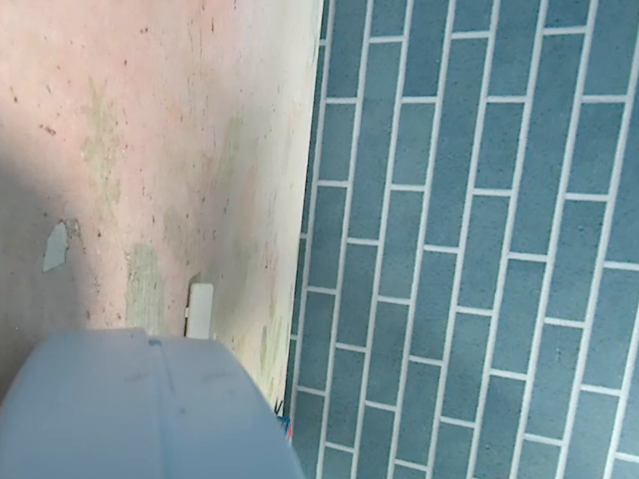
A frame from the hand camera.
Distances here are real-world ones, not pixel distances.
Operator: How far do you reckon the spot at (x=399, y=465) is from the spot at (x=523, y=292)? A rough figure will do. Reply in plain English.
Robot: The actual distance between the spot at (x=399, y=465) and the spot at (x=523, y=292) is close to 24 centimetres.
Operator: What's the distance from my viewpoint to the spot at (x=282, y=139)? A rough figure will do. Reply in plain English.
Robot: The spot at (x=282, y=139) sits 44 centimetres from the camera.
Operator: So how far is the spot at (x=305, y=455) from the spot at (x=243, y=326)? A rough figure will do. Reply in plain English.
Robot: The estimated distance from the spot at (x=243, y=326) to the spot at (x=305, y=455) is 44 centimetres.
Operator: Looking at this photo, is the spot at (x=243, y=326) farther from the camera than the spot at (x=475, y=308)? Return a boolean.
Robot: false
